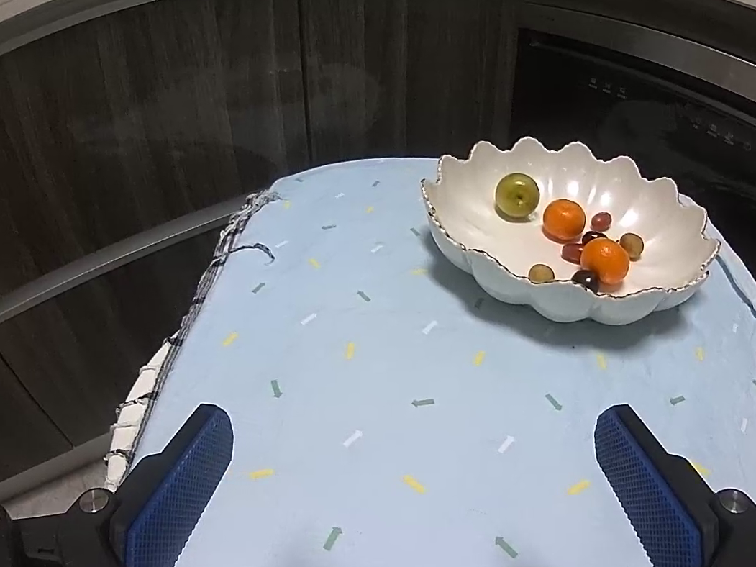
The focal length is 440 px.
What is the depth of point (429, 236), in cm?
45.4
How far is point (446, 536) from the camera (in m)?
0.216
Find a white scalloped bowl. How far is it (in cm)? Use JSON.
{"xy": [670, 225], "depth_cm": 40.8}
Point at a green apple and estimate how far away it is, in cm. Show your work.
Pixel: (516, 197)
Edges: (515, 221), (518, 172)
Size in pixels = sqrt((518 - 515)^2 + (221 - 172)^2) = 49 px
Real size: about 5.1 cm
Depth = focal length * real size / size in pixels = 440 * 5.1 / 49 = 45.8 cm
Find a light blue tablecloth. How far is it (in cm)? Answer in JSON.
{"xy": [404, 404], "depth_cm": 29.1}
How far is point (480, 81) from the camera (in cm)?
77.4
